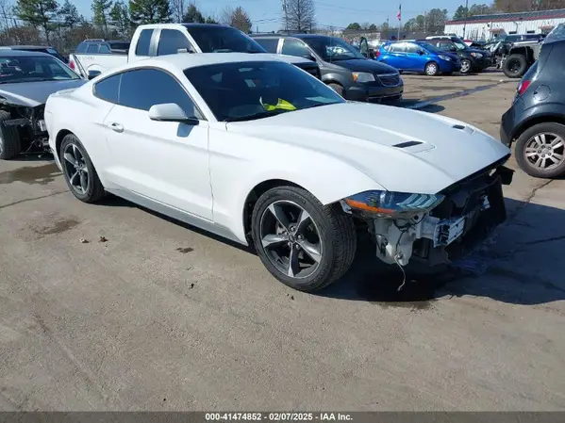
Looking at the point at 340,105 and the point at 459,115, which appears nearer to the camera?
the point at 340,105

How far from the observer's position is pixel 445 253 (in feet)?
10.1

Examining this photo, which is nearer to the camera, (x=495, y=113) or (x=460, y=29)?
(x=495, y=113)

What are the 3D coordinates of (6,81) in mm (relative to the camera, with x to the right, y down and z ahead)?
(-4531, -2134, 7788)

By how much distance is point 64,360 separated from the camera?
2799mm

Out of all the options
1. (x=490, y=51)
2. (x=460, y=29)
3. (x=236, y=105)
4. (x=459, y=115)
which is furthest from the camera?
(x=460, y=29)

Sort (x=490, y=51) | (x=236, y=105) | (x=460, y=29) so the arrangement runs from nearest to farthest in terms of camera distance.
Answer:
(x=236, y=105) < (x=490, y=51) < (x=460, y=29)

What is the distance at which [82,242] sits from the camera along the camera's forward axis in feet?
14.5

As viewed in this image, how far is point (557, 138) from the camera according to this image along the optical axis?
18.7 ft

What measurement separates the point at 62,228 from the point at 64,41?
43.8 metres

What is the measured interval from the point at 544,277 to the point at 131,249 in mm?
3385

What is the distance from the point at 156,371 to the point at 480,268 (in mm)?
2511

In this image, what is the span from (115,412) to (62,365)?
57cm

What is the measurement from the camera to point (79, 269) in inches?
153

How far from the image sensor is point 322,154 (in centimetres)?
305

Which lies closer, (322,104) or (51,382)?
(51,382)

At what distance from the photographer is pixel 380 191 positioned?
9.28ft

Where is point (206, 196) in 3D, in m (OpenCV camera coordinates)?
(-0.60, -0.12, 3.75)

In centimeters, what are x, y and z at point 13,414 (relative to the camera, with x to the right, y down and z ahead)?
(-136, 103, 241)

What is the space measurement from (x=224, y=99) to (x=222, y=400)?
236 centimetres

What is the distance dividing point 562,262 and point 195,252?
9.84 ft

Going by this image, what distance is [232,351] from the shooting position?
284cm

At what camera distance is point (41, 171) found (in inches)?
275
